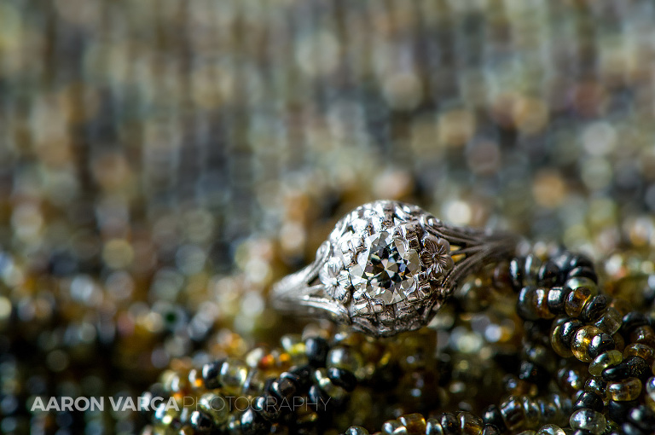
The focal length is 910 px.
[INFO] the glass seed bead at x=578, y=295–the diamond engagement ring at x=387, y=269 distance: 1.4 cm
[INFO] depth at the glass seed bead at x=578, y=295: 6.6 cm
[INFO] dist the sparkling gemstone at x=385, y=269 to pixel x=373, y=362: 0.9 cm
